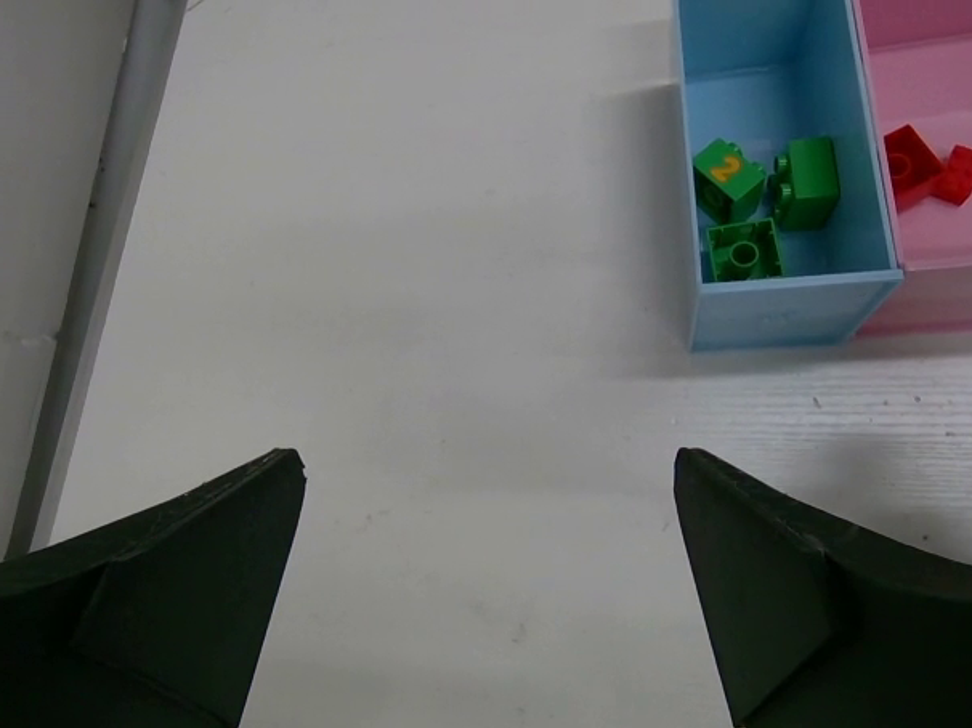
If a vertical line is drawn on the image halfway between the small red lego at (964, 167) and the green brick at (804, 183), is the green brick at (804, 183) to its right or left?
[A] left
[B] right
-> [A] left
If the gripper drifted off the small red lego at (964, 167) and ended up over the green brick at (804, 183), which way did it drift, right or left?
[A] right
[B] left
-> [B] left
